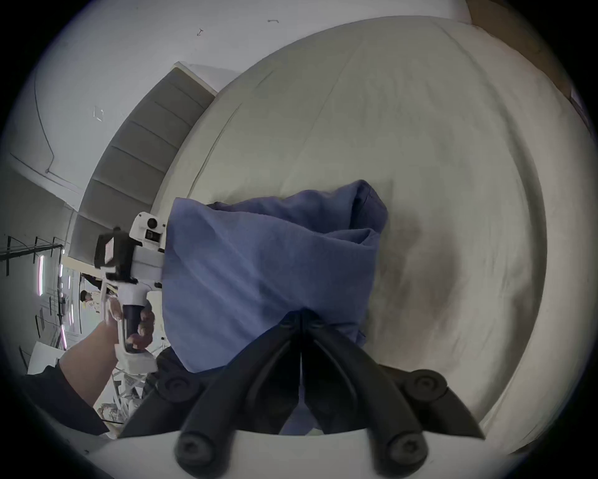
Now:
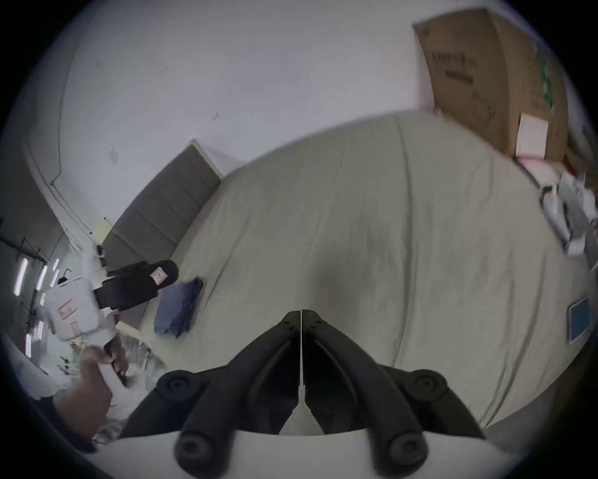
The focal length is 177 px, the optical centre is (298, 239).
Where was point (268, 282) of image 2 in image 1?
[244, 178]
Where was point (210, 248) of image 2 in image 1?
[191, 161]
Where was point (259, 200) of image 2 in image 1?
[250, 92]
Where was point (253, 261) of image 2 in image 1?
[231, 155]
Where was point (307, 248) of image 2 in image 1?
[312, 115]
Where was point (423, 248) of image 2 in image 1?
[519, 128]
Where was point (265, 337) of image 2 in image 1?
on the gripper
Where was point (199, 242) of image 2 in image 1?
[183, 161]
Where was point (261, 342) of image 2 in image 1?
on the gripper
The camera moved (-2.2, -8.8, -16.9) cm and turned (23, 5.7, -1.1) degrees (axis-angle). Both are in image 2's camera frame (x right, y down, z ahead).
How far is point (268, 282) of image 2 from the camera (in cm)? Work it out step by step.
Same point in image 1: (244, 178)
Lens distortion: small
With the camera's turn undone = (244, 178) rotated by (-23, -5.7, 1.1) degrees = (228, 249)
Parallax in x = 228 − 268 = -40 px
Pixels from centre = 228 − 298 = -70 px
Depth = (focal length × move right − pixels from centre × move ahead) ÷ parallax = (177 × (-2.2) − (-70) × (-16.9)) ÷ (-40) = (-389.4 − 1183) ÷ (-40) = -1572.4 ÷ (-40) = 39.3 cm
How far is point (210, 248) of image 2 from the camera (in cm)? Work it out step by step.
Same point in image 1: (191, 161)
Lens distortion: too large to triangulate
Estimated depth ≈ 61.4 cm
